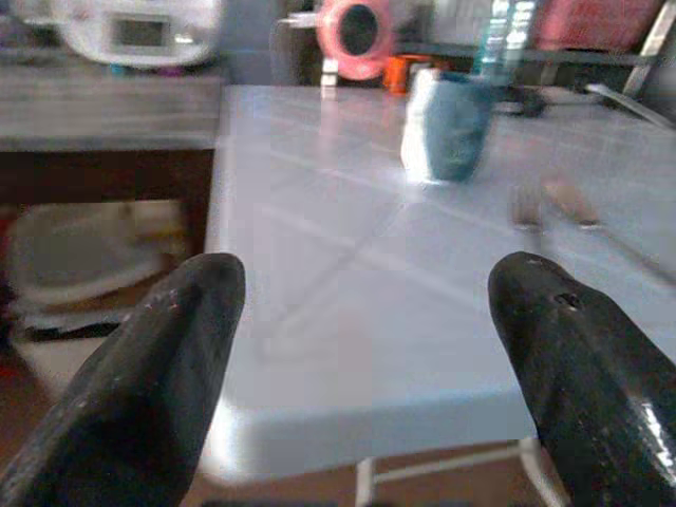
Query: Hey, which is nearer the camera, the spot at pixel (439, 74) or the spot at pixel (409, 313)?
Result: The spot at pixel (409, 313).
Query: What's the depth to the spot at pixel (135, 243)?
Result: 94 centimeters from the camera.
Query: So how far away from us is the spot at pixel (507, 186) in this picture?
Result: It's about 39 centimeters away.
